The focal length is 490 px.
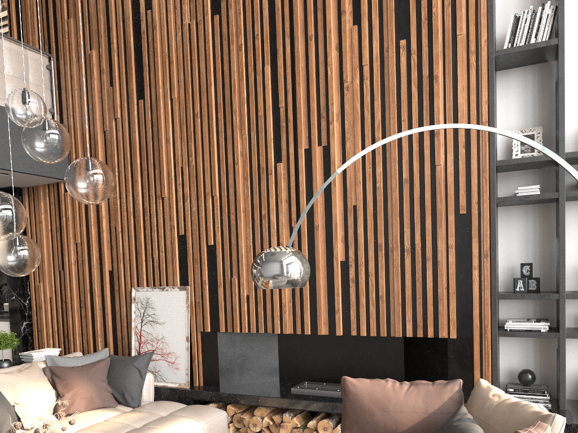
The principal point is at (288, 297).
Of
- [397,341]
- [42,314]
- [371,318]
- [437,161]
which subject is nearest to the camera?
[437,161]

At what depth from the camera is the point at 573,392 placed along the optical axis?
395 centimetres

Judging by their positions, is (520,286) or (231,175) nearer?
(520,286)

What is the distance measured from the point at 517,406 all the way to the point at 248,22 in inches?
152

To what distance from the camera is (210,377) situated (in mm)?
4871

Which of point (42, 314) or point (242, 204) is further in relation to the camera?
point (42, 314)

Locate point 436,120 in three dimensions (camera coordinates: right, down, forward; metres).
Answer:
(1.12, -1.34, 3.75)

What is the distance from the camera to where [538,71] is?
390 cm

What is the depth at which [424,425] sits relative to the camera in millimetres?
2922

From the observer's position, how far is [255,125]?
4445 mm

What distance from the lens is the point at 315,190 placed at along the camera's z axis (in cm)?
421

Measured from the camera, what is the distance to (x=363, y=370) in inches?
183

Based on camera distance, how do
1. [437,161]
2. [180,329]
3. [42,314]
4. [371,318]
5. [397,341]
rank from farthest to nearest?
[42,314]
[180,329]
[397,341]
[371,318]
[437,161]

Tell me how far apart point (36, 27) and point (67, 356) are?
3688 millimetres

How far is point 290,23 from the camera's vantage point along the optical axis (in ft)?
13.9

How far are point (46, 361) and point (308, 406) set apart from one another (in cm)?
255

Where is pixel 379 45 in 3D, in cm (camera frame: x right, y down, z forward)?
(72, -200, 393)

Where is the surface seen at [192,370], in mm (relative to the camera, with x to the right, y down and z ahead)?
(-967, 738, 4934)

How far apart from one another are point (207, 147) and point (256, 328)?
1759 millimetres

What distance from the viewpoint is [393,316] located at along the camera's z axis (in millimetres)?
4026

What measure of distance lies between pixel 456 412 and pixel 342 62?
9.63 ft

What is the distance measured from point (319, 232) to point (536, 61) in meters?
2.13

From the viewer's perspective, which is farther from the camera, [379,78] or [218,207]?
[218,207]
